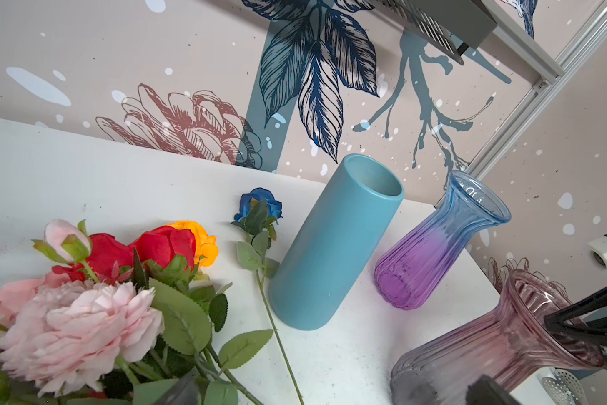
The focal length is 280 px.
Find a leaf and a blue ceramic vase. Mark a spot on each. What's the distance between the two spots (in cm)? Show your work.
Leaf: at (319, 98), depth ≈ 55.4 cm
Blue ceramic vase: at (352, 212), depth ≈ 27.2 cm
Difference in the image plane ≈ 23.0 cm
Depth difference = 55.4 − 27.2 = 28.2 cm
Distance = √(difference in the image plane² + depth difference²) = √(23.0² + 28.2²) = 36.4 cm
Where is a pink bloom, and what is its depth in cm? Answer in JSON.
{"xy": [80, 324], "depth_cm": 17.6}
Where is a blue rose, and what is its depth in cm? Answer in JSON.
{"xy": [260, 194], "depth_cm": 45.3}
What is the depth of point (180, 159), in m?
0.500
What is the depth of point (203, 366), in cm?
25.2
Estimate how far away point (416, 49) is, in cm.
55.4
